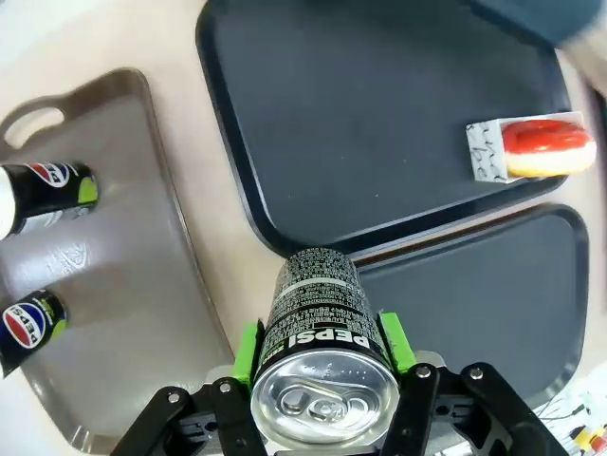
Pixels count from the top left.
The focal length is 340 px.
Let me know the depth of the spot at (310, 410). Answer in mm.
106
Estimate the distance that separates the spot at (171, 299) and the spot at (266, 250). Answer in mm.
103
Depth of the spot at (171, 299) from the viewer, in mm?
301
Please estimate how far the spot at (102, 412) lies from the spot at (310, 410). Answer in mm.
370
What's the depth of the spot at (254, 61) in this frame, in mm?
265
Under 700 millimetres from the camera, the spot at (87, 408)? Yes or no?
Yes.
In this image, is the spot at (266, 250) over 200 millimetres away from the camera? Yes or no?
Yes.
